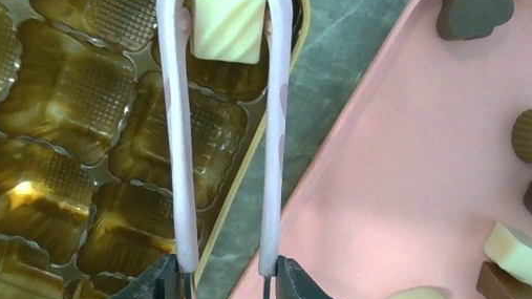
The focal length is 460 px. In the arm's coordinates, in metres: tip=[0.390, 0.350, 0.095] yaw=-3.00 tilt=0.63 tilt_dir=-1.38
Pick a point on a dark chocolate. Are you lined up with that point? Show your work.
Dark chocolate: pixel (479, 2)
Going straight down, the gripper lands at: (243, 208)
Offset right in the image: about 0.097 m
Offset up in the image: about 0.091 m
Image right, in the arm's axes = (cos(yaw), sin(yaw)) = (cos(-3.00), sin(-3.00)) = (-0.990, -0.141)
Image up, in the arm's axes = (-sin(yaw), cos(yaw)) = (0.141, -0.990)
Move = offset right * image right + offset up * image up = 0.097 * (-0.990, -0.141) + 0.091 * (0.141, -0.990) = (-0.083, -0.104) m
Target = tip + move = (0.390, 0.350) + (-0.083, -0.104) = (0.307, 0.246) m
Length of the move = sqrt((-0.083)^2 + (-0.104)^2) = 0.133 m
Lined up (within 0.02 m)? 0.133 >= 0.02, so no
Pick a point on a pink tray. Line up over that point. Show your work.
Pink tray: pixel (417, 175)
Going straight down, the gripper lands at: (243, 208)
Offset right in the image: about 0.084 m
Offset up in the image: about 0.016 m
Image right, in the arm's axes = (cos(yaw), sin(yaw)) = (cos(-3.00), sin(-3.00)) = (-0.990, -0.141)
Image up, in the arm's axes = (-sin(yaw), cos(yaw)) = (0.141, -0.990)
Move = offset right * image right + offset up * image up = 0.084 * (-0.990, -0.141) + 0.016 * (0.141, -0.990) = (-0.081, -0.028) m
Target = tip + move = (0.390, 0.350) + (-0.081, -0.028) = (0.309, 0.322) m
Length of the move = sqrt((-0.081)^2 + (-0.028)^2) = 0.086 m
Lined up before moving (within 0.02 m)? 0.086 >= 0.02, so no
